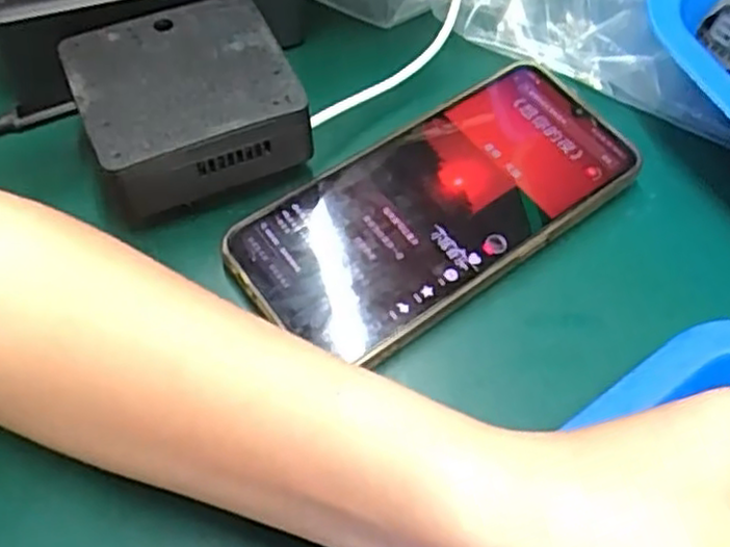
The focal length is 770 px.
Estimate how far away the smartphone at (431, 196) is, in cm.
31.1
